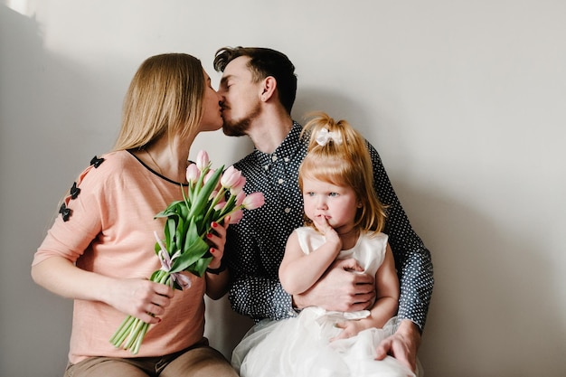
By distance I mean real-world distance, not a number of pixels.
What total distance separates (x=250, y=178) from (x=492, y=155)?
90cm

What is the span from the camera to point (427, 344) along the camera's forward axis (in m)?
1.89

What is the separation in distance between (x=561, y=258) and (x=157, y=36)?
1.70 meters

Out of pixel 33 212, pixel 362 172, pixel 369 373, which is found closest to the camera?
pixel 369 373

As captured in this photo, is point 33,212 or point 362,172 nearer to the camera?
point 362,172

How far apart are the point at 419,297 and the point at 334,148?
1.69ft

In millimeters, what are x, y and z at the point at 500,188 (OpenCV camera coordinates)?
(806, 0, 1907)

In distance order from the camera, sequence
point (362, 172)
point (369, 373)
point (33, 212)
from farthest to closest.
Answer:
point (33, 212)
point (362, 172)
point (369, 373)

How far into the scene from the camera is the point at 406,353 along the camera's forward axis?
1.37 meters

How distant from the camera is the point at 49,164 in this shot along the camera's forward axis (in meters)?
1.84

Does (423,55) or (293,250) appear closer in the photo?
(293,250)

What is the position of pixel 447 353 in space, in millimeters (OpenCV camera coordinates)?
(602, 607, 1888)

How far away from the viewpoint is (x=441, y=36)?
1.96 metres

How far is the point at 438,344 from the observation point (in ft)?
6.20

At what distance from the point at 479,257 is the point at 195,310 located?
1049mm

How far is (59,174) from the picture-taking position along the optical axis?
6.08ft

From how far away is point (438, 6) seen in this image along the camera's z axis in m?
1.97

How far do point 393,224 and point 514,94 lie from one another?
73cm

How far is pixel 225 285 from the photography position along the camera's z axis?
175 cm

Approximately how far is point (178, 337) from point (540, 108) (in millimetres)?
1522

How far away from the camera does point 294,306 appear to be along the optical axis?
1571mm

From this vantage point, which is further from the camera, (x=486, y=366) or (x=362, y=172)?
(x=486, y=366)

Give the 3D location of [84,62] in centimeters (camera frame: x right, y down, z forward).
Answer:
(-72, -46, 188)
